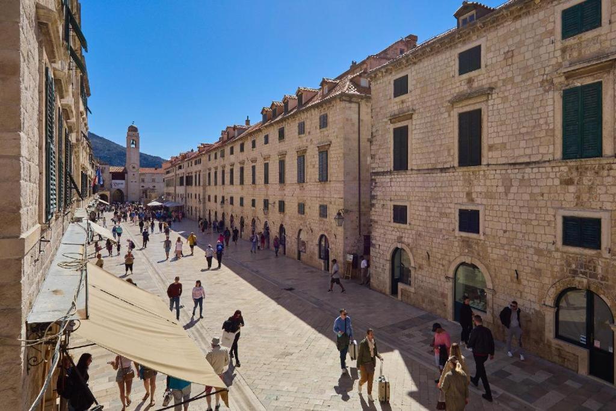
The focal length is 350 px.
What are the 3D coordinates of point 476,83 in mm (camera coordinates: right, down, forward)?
(5512, -3970, 11383)

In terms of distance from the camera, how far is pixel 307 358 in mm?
9477

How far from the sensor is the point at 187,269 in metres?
19.8

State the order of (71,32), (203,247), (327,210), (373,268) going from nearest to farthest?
(71,32)
(373,268)
(327,210)
(203,247)

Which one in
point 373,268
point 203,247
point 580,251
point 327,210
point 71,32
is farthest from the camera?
point 203,247

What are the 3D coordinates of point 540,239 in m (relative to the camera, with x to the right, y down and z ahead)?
(6.38, 0.92, 9.56)

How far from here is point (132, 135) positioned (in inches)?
3049

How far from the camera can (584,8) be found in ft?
28.7

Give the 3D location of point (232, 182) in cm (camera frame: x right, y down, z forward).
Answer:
(-756, -235, 3488)

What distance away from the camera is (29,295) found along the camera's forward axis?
3.57m

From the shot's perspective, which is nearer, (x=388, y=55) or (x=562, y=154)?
(x=562, y=154)

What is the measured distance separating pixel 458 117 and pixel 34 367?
40.8 feet

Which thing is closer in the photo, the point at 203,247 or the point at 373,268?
the point at 373,268

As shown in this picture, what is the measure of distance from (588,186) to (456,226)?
155 inches

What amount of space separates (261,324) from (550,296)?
8.62 meters

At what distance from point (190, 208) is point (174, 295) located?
42.6m

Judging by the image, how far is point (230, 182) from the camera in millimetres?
35250

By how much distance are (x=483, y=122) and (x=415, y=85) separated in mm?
3576

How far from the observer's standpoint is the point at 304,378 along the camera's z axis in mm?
8453

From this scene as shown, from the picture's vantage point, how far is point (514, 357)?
9.53 m

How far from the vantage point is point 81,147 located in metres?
16.5

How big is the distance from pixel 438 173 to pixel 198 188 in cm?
4044
